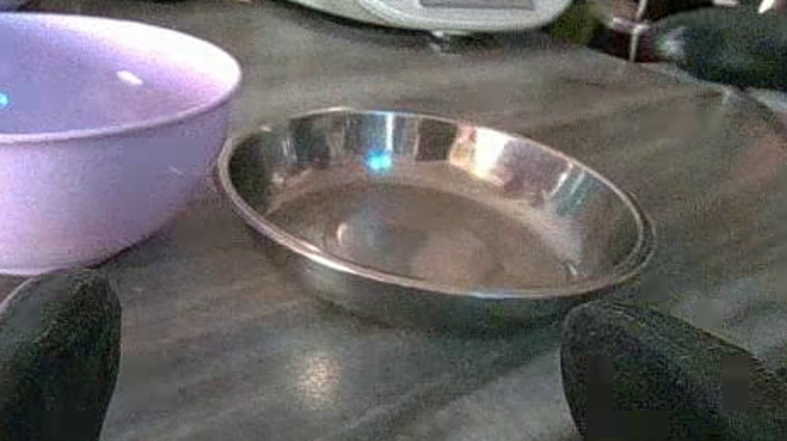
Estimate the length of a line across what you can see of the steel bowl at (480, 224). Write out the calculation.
True size ≈ 14.8 cm
Opposite edges: (230, 202), (652, 240)
Apparent size = √((652 − 230)² + (240 − 202)²) = 424 px
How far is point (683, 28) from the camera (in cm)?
27.7
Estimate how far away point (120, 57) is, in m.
0.282
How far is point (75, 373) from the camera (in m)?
0.084
